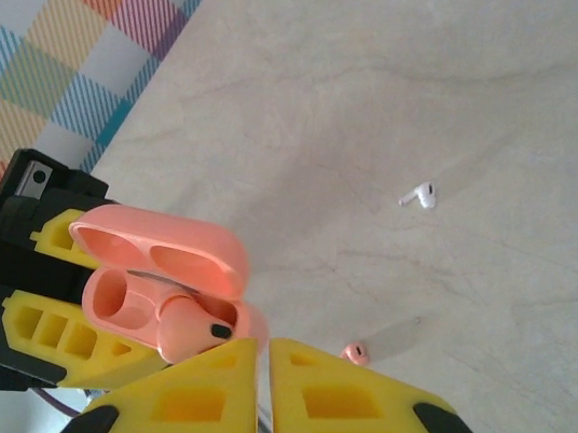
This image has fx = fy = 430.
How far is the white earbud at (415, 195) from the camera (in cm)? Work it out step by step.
Real size ≈ 2.7 cm
Edge pixels: (404, 195), (435, 195)
Apparent size = 435 - 404 = 31 px
Depth = focal length · real size / apparent size = 430 · 2.7 / 31 = 37.5 cm
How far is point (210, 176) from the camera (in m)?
0.532
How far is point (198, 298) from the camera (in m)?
0.123
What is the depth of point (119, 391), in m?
0.068
